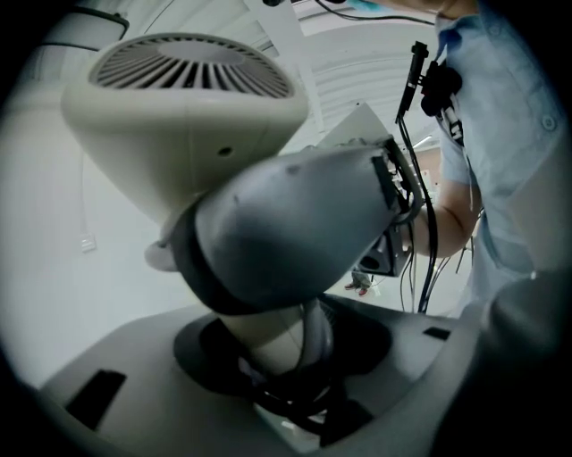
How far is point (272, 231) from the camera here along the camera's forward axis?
59 mm

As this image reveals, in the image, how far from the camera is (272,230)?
5.9cm
